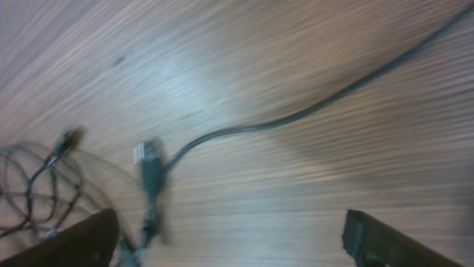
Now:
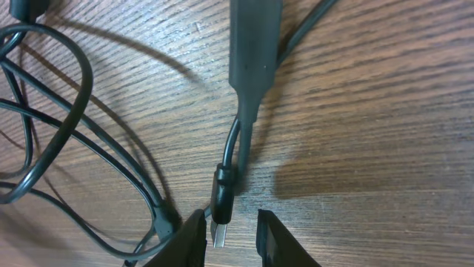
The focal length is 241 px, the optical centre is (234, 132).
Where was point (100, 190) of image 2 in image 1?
hidden
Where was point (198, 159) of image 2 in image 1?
[139, 218]
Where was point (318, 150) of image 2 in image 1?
[184, 216]
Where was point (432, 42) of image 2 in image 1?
[206, 178]
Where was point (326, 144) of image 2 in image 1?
[186, 214]
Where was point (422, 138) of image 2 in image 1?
[216, 213]
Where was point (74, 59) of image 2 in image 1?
[80, 167]
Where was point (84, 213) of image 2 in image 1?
hidden
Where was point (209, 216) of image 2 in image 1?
[147, 249]
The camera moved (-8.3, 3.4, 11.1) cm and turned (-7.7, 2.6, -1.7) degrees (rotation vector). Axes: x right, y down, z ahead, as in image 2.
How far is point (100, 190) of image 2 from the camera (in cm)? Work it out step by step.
Same point in image 1: hidden, so can't triangulate
Depth ~ 15.5 cm
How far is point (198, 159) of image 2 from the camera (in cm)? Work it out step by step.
Same point in image 1: (139, 218)
Lens distortion: small
With the camera's turn undone = (139, 218) rotated by (7.7, -2.6, 1.7) degrees = (128, 181)
Disparity in x = 128 - 198 = -70 px
Pixels from centre = 128 - 234 = -106 px
Depth = (focal length * move right - pixels from centre * move ahead) / disparity = (241 * (-8.3) - (-106) * 11.1) / (-70) = (-2000.3 - (-1176.6)) / (-70) = -823.7 / (-70) = 11.8 cm
